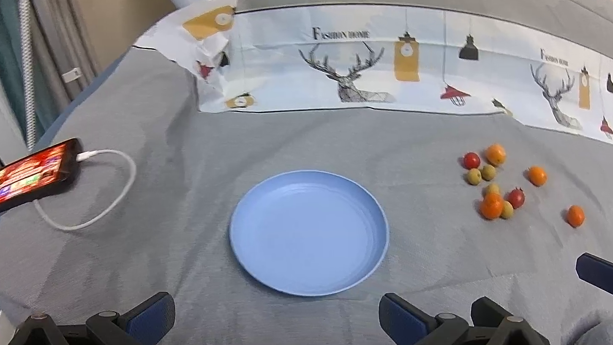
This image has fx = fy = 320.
I'd like to know the width of the blue plate. I need it in inches. Return JSON. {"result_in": 7.9}
So which is further, the phone or the grey bedspread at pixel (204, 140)? Return JSON. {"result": "grey bedspread"}
Estimate how far the grey bedspread lies from the blue plate at pixel (309, 233) in the physical scene. I need it in inches. Return JSON. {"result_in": 10.6}
What's the camera's distance to the blue plate, in inches? Return JSON. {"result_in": 15.9}
